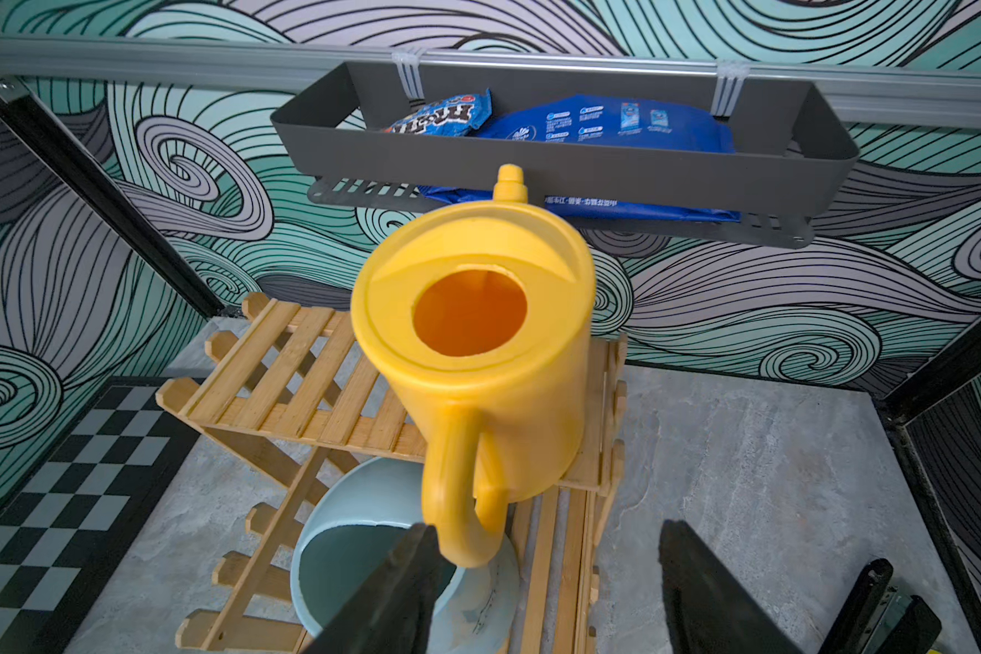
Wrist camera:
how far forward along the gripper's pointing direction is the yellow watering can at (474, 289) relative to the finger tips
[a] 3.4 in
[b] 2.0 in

[a] 3.4 in

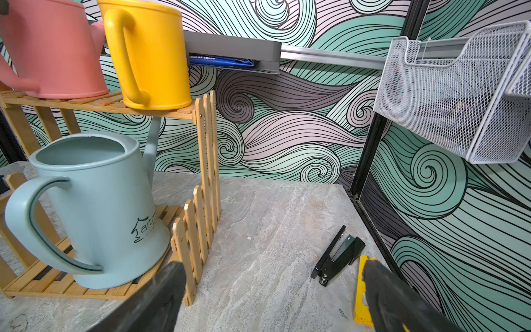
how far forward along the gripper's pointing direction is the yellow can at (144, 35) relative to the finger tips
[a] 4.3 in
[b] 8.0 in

[b] 8.0 in

